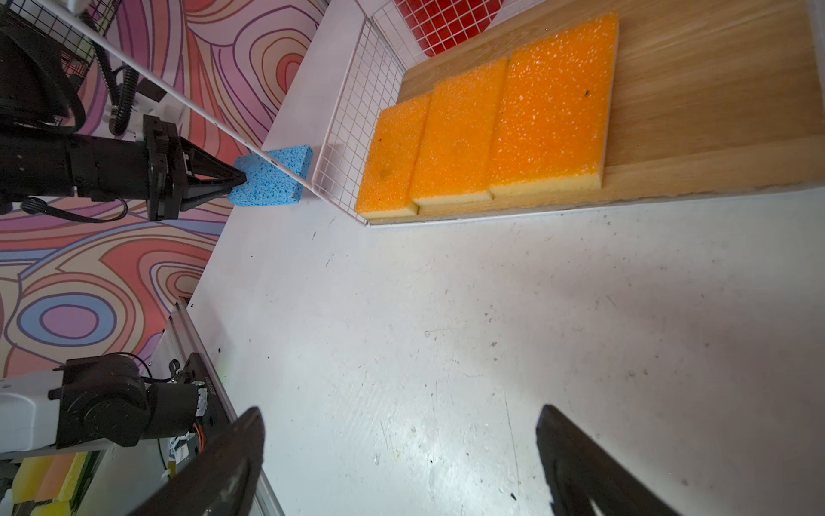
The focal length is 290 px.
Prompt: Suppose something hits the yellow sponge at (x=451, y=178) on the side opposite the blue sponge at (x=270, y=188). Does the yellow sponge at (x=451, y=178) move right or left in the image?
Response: Left.

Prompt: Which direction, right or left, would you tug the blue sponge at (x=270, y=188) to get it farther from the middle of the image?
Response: Left.

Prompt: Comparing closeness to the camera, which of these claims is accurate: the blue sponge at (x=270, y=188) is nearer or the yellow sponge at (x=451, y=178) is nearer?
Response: The yellow sponge is nearer.

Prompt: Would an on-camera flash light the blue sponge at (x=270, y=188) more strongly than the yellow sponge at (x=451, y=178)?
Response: No.

